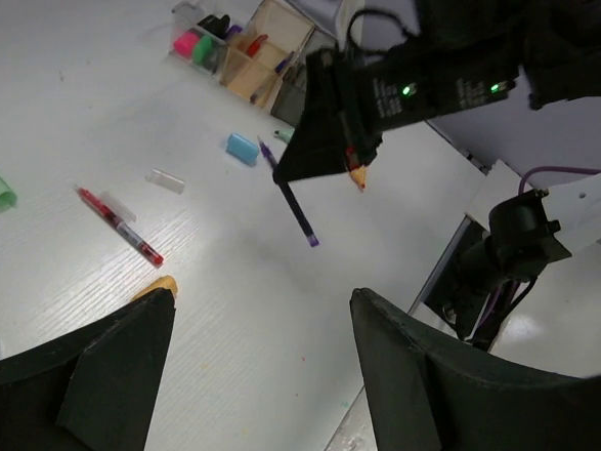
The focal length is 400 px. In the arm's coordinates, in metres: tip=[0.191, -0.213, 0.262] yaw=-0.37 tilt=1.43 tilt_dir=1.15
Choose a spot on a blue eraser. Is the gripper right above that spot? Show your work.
Blue eraser: pixel (240, 148)
Spot straight below the gripper: (174, 407)
Error right in the image ≈ 0.041 m
Error up in the image ≈ 0.310 m
Image right, in the arm's axes = (cos(yaw), sin(yaw)) = (cos(-0.37), sin(-0.37)) = (0.932, -0.362)
Image up, in the arm's axes = (-sin(yaw), cos(yaw)) = (0.362, 0.932)
Move = error right × image right + error up × image up = 0.041 × (0.932, -0.362) + 0.310 × (0.362, 0.932) = (0.150, 0.274) m
New position = tip + move = (0.191, -0.213) + (0.150, 0.274) = (0.341, 0.061) m
Distance to move = √(0.150² + 0.274²) = 0.312 m
Lined up (within 0.02 m)? 0.312 ≥ 0.02, so no
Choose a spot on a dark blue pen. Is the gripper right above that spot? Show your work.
Dark blue pen: pixel (265, 149)
Spot straight below the gripper: (174, 407)
Error right in the image ≈ 0.078 m
Error up in the image ≈ 0.328 m
Image right, in the arm's axes = (cos(yaw), sin(yaw)) = (cos(-0.37), sin(-0.37)) = (0.932, -0.362)
Image up, in the arm's axes = (-sin(yaw), cos(yaw)) = (0.362, 0.932)
Move = error right × image right + error up × image up = 0.078 × (0.932, -0.362) + 0.328 × (0.362, 0.932) = (0.191, 0.277) m
New position = tip + move = (0.191, -0.213) + (0.191, 0.277) = (0.382, 0.064) m
Distance to move = √(0.191² + 0.277²) = 0.336 m
Lined up (within 0.02 m)? 0.336 ≥ 0.02, so no
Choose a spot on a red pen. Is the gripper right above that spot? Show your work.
Red pen: pixel (90, 199)
Spot straight below the gripper: (174, 407)
Error right in the image ≈ -0.112 m
Error up in the image ≈ 0.195 m
Image right, in the arm's axes = (cos(yaw), sin(yaw)) = (cos(-0.37), sin(-0.37)) = (0.932, -0.362)
Image up, in the arm's axes = (-sin(yaw), cos(yaw)) = (0.362, 0.932)
Move = error right × image right + error up × image up = -0.112 × (0.932, -0.362) + 0.195 × (0.362, 0.932) = (-0.034, 0.222) m
New position = tip + move = (0.191, -0.213) + (-0.034, 0.222) = (0.157, 0.009) m
Distance to move = √((-0.034)² + 0.222²) = 0.225 m
Lined up (within 0.02 m)? 0.225 ≥ 0.02, so no
